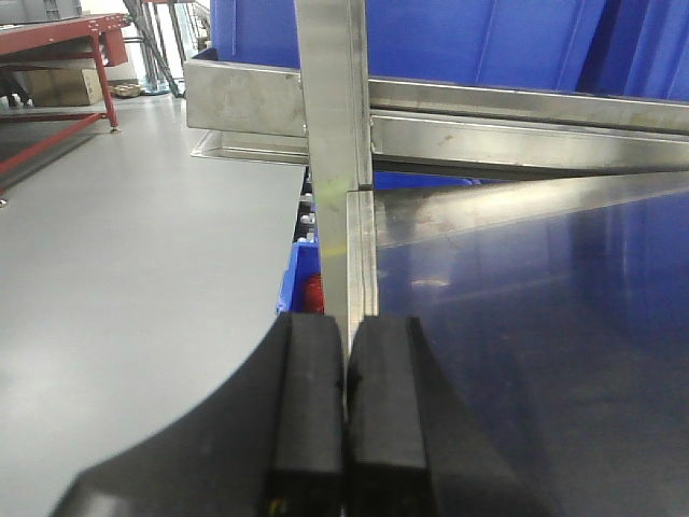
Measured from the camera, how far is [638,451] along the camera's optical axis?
0.25 meters

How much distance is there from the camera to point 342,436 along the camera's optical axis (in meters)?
0.08

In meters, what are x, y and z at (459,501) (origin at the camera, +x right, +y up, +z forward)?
(0.015, -0.031, 0.063)

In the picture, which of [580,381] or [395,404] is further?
[580,381]

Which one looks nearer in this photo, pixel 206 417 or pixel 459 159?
pixel 206 417

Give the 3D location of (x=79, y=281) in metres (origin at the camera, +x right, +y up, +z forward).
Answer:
(-0.801, -0.148, 1.716)

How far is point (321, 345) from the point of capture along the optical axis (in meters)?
0.10

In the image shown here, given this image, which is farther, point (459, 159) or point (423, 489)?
point (459, 159)

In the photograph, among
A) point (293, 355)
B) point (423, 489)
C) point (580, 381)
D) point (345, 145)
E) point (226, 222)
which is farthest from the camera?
point (226, 222)

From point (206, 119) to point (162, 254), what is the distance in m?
1.36

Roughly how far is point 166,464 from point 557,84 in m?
0.69

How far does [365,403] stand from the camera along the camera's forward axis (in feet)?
0.28

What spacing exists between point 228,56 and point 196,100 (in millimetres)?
83

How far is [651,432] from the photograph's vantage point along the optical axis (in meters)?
0.26

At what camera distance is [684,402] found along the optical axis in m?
0.27

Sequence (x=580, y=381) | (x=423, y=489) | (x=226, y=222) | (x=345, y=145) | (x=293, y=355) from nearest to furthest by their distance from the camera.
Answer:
1. (x=423, y=489)
2. (x=293, y=355)
3. (x=580, y=381)
4. (x=345, y=145)
5. (x=226, y=222)

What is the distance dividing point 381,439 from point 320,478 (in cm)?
1.1

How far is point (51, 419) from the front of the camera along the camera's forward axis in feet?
3.84

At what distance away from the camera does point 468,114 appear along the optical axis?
1.854 feet

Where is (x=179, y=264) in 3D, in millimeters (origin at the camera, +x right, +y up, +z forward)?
(-498, -97, 1762)

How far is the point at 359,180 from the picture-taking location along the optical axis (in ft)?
1.79

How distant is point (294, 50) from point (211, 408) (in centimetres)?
56.2

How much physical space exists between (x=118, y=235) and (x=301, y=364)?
6.813 feet
